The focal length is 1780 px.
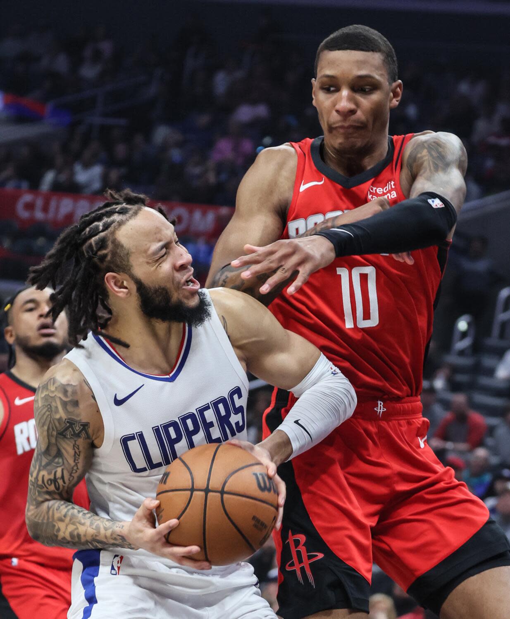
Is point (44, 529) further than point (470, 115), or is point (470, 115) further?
point (470, 115)

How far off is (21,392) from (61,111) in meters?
22.1

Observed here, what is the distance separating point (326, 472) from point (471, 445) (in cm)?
1150

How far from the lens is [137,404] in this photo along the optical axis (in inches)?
227

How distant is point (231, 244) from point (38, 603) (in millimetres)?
2132

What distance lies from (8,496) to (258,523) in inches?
137

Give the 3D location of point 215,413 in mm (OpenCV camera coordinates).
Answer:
(-133, 350, 5961)

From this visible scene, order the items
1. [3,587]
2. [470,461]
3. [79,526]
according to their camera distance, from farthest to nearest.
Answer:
[470,461] → [3,587] → [79,526]

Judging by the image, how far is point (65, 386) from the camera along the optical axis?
5.69m

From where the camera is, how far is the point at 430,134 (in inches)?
272

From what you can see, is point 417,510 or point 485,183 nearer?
point 417,510

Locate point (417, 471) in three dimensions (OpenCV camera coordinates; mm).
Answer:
(587, 588, 6418)

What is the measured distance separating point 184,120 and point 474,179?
6.17 metres

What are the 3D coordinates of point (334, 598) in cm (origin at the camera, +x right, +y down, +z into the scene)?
(27, 97, 595)

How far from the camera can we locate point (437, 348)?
72.8ft

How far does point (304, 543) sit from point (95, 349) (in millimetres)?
1005

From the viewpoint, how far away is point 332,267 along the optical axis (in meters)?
6.49

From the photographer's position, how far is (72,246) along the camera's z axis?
6.26 meters

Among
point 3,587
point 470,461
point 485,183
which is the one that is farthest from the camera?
point 485,183

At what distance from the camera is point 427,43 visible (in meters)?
30.6

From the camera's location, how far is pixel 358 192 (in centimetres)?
667

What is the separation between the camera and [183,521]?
16.8 feet

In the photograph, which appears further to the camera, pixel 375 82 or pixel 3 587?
pixel 3 587
